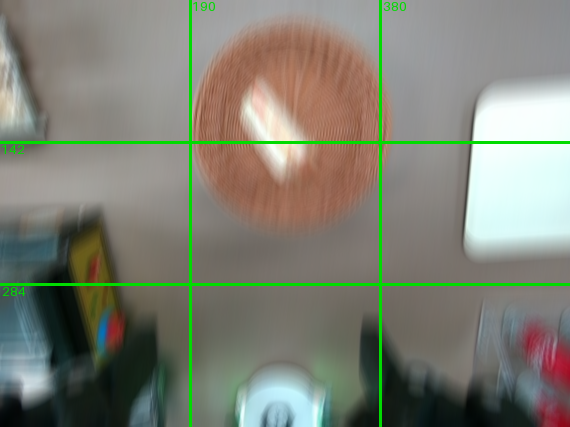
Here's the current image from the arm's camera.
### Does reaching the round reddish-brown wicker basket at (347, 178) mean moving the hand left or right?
Right.

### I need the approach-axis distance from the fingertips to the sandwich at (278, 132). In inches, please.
12.6 in.

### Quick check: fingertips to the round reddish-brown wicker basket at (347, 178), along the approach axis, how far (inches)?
About 15.9 in along the axis.

